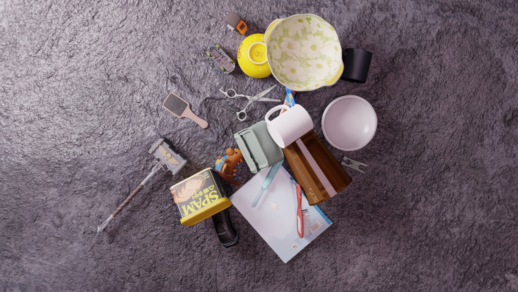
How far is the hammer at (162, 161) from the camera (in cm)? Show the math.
Opposite edges: (175, 151), (97, 230)
Actual size across the line of sight ~ 30.6 cm
Size in the image = sqrt((175 - 97)**2 + (230 - 151)**2) = 111 px
Focal length ~ 370 px
Distance = focal length * actual size / size in the image = 370 * 30.6 / 111 = 102.0 cm
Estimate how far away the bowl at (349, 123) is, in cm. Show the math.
Opposite edges: (321, 123), (377, 123)
Actual size across the line of sight ~ 15.3 cm
Size in the image = 377 - 321 = 56 px
Distance = focal length * actual size / size in the image = 370 * 15.3 / 56 = 101.1 cm
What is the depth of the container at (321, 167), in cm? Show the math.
Opposite edges: (295, 140), (333, 196)
Actual size across the line of sight ~ 17.9 cm
Size in the image = sqrt((333 - 295)**2 + (196 - 140)**2) = 68 px
Distance = focal length * actual size / size in the image = 370 * 17.9 / 68 = 97.4 cm
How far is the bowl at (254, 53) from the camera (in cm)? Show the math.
Opposite edges: (256, 33), (256, 78)
Actual size across the line of sight ~ 11.9 cm
Size in the image = 78 - 33 = 45 px
Distance = focal length * actual size / size in the image = 370 * 11.9 / 45 = 97.8 cm
